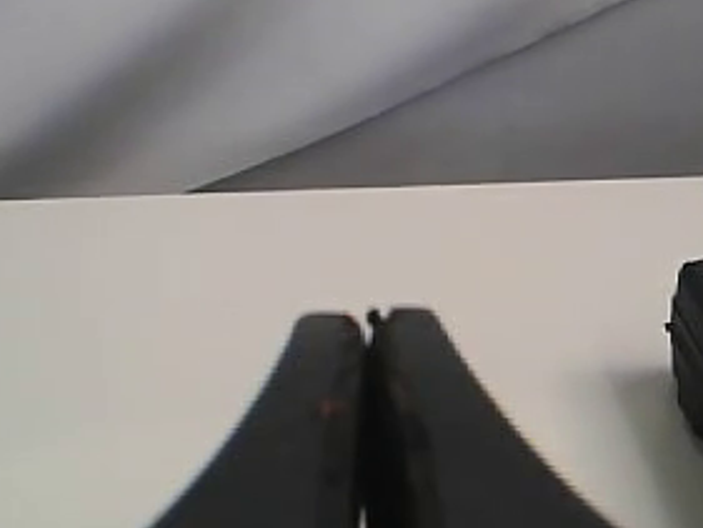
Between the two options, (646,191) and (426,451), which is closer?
(426,451)

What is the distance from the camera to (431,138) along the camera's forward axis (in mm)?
973

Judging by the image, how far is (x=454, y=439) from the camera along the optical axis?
9.2 cm

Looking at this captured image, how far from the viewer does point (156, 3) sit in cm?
89.9

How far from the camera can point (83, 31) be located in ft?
2.963

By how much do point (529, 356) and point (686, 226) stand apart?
6.37 inches

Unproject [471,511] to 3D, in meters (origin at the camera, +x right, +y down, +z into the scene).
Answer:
(0.008, 0.016, 0.082)

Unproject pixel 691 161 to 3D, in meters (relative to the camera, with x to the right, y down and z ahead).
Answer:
(0.279, -0.084, 1.008)

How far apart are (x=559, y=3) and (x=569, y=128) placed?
0.107 metres

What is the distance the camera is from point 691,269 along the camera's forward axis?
0.507 m

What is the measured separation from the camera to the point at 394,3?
915 mm

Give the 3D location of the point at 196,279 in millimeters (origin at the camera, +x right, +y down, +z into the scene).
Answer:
(-77, 7, 618)

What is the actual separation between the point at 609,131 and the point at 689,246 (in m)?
0.360

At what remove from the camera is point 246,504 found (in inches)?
3.25

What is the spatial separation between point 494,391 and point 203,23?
1.566ft

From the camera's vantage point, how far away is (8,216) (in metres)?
0.685

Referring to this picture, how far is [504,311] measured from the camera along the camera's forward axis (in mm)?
587

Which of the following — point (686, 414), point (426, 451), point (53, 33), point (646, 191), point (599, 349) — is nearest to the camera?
point (426, 451)

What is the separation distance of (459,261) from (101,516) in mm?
240

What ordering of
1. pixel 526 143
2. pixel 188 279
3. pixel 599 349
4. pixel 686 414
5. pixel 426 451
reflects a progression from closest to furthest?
pixel 426 451 → pixel 686 414 → pixel 599 349 → pixel 188 279 → pixel 526 143

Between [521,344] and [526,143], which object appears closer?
[521,344]

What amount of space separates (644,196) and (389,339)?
23.95 inches

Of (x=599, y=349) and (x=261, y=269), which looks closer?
(x=599, y=349)
